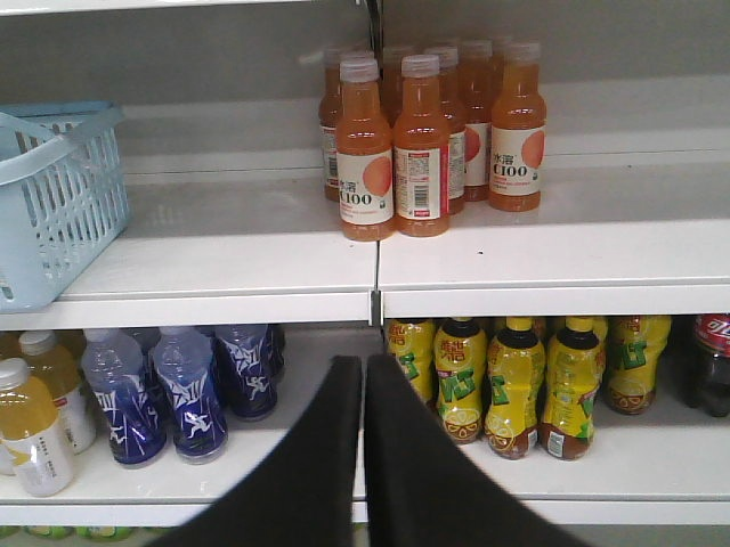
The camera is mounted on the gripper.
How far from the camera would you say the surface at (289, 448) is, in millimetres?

Roughly 81 mm.

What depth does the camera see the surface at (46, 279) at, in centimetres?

It's 54.7 cm away.

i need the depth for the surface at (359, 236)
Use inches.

I'd estimate 25.6 in.

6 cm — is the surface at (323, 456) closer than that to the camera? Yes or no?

No

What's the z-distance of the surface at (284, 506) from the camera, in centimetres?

Roughly 6.5 cm.

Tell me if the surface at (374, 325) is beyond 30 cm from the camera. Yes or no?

Yes

